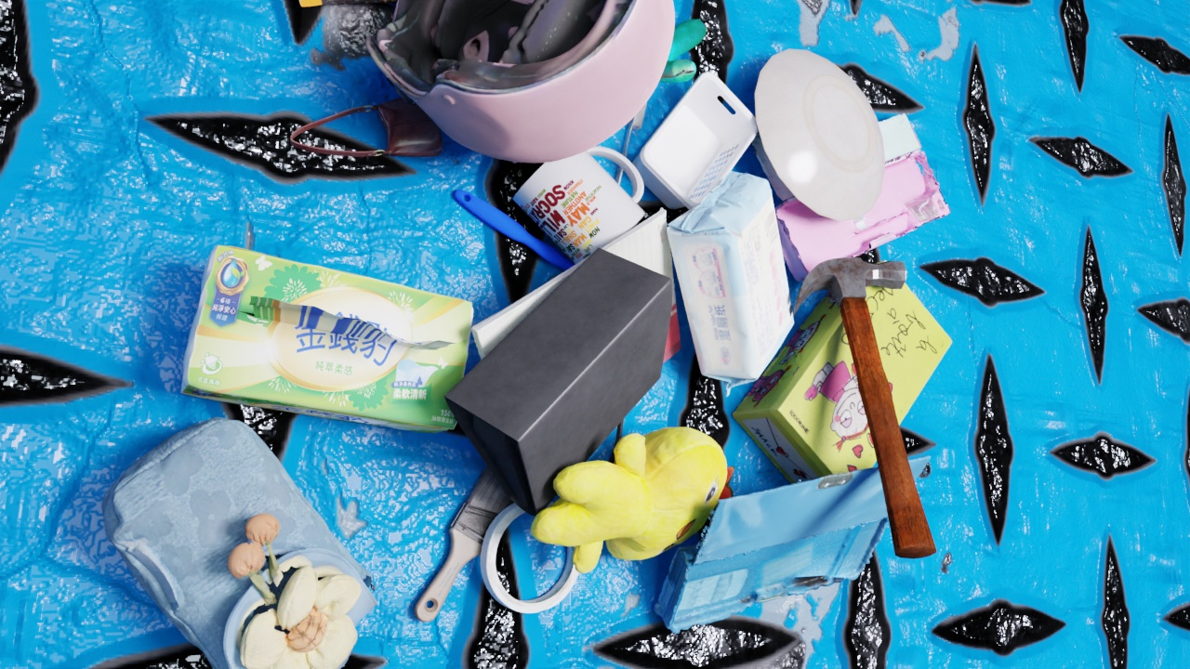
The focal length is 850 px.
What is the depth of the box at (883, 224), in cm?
92.6
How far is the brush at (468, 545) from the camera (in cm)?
69.8
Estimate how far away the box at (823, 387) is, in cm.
85.6
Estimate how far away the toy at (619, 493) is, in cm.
70.7
